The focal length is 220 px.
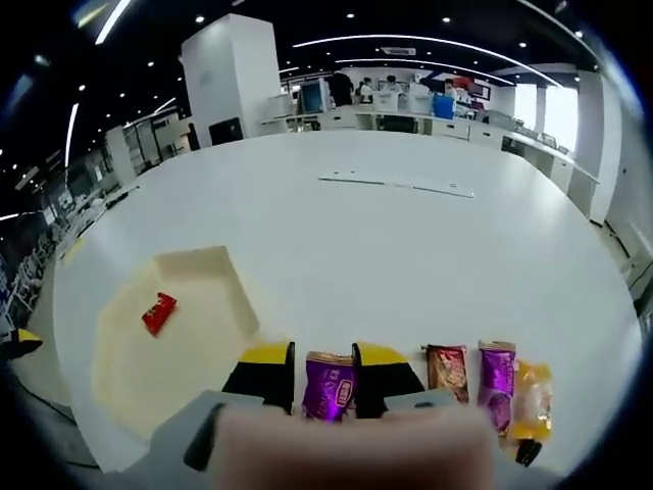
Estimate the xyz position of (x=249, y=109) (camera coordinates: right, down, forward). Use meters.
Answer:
(-0.973, -1.808, 2.283)

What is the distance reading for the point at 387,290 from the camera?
0.604 feet

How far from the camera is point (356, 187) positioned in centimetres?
35.8

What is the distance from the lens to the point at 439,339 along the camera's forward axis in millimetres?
139

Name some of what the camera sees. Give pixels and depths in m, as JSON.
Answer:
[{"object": "purple packet", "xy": [330, 386], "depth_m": 0.115}, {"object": "brown packet", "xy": [447, 373], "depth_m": 0.107}, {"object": "white strip", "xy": [398, 184], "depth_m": 0.353}, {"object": "red packet", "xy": [157, 311], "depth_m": 0.164}, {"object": "tray", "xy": [199, 281], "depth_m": 0.204}]

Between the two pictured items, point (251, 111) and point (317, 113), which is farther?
point (251, 111)

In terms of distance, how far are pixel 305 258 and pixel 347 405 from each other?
0.15 m

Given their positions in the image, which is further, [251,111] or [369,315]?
[251,111]

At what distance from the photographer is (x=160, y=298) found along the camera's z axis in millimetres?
176

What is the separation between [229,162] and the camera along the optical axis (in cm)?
64.2

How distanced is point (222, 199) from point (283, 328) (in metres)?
0.32

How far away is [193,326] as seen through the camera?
162 millimetres

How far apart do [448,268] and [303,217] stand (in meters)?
0.19

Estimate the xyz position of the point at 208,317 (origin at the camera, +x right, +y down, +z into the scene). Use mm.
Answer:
(-104, 64, 169)

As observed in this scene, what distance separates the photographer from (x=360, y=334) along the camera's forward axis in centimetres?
15.4

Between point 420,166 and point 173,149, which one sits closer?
point 420,166

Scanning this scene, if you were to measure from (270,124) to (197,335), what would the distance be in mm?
3266

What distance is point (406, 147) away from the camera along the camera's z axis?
564 millimetres
